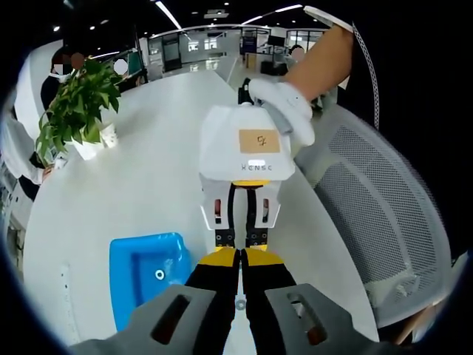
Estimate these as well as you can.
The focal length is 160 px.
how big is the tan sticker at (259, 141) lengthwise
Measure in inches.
~1.0 inches
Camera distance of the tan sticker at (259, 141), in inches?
~3.8 inches
